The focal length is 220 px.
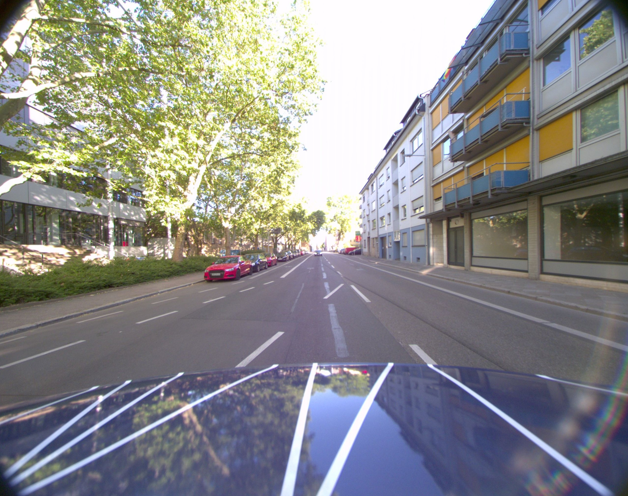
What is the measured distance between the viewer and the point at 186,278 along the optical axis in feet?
46.3

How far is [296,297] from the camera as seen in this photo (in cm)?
803

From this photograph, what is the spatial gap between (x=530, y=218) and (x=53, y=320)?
16387 mm

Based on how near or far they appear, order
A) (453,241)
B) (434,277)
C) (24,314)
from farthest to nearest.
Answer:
(453,241) → (434,277) → (24,314)

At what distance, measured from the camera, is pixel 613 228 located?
12569 mm

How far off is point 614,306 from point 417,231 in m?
14.5

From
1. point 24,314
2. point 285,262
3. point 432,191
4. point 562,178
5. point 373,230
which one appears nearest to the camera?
point 24,314

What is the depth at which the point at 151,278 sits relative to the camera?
38.4 feet

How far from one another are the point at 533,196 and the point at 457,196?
301 cm

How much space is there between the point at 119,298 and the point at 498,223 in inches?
739

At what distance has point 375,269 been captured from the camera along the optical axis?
17.8m

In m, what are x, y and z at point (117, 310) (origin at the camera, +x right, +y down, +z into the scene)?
(-6.44, 2.05, 7.37)

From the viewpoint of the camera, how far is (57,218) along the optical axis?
19.6 meters

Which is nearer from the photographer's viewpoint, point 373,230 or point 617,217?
point 617,217

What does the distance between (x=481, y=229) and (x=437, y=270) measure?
3.48 metres

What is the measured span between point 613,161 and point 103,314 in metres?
14.9

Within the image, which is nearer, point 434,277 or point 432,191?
point 434,277

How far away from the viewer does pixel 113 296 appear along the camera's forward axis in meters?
8.80

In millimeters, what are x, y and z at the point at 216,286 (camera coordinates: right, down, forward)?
(-5027, 1986, 11599)

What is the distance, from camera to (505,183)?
9015 mm

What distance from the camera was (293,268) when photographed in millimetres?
20351

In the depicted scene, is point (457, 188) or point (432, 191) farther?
point (432, 191)

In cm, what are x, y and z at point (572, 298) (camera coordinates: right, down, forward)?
(767, 150, 654)
